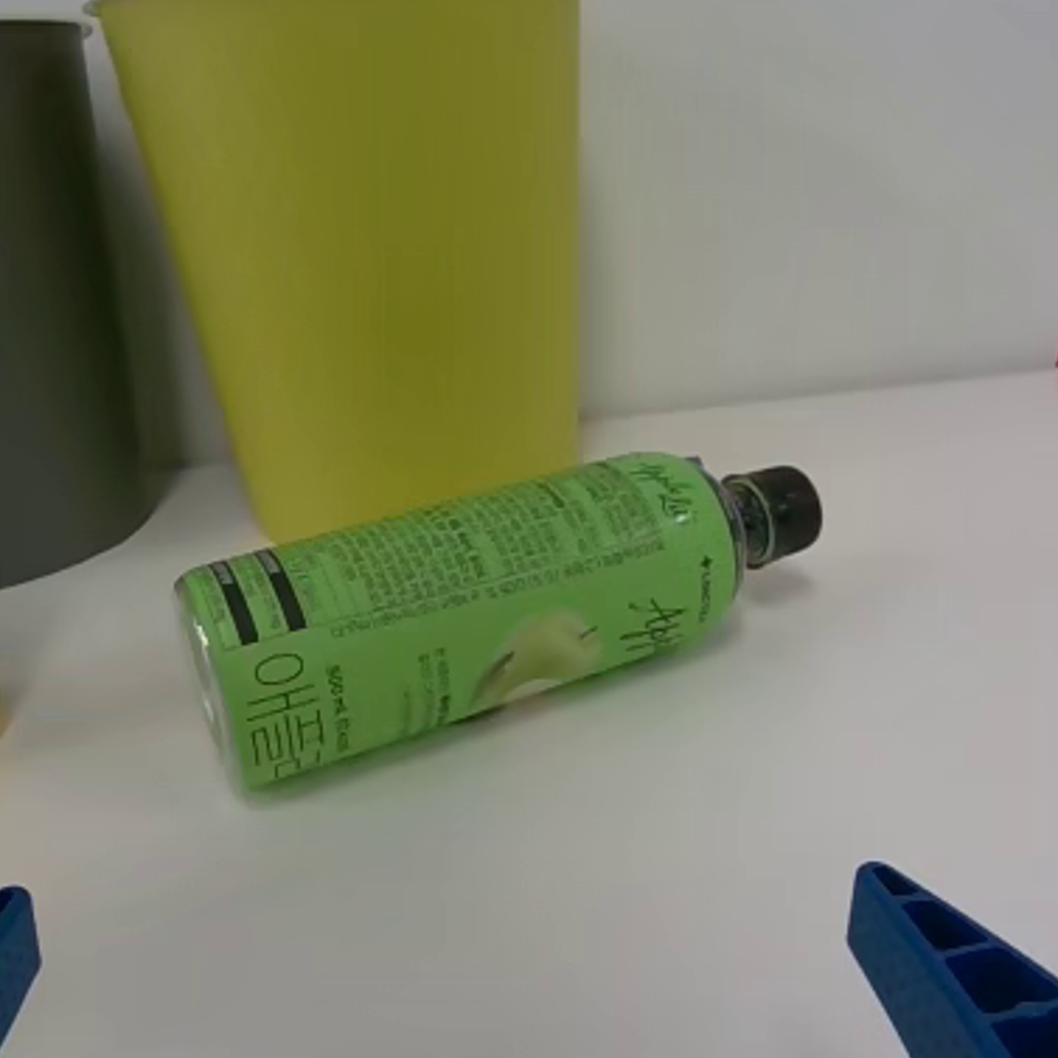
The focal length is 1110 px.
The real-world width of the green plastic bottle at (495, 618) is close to 0.061 m.
